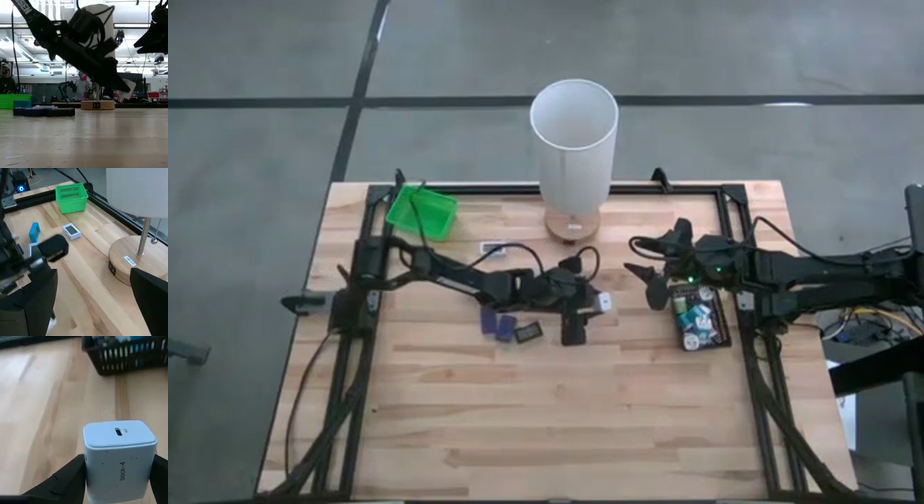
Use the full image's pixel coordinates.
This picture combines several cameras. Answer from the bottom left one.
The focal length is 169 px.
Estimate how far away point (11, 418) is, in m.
0.240
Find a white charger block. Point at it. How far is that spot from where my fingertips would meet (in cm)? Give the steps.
Where the fingertips would meet: at (119, 460), depth: about 11.0 cm
White charger block: at (117, 460), depth: about 8.4 cm
Forward = object depth - fingertip depth = 8.4 - 11.0 = -2.6 cm
Right of the fingertips: about -0.3 cm
Down from the fingertips: about -0.4 cm
Straight-line distance = sqrt(forward^2 + right^2 + down^2) = sqrt((-2.6)^2 + (-0.3)^2 + (-0.4)^2) = 2.6 cm
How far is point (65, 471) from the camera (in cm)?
7.9
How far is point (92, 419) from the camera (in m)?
0.213
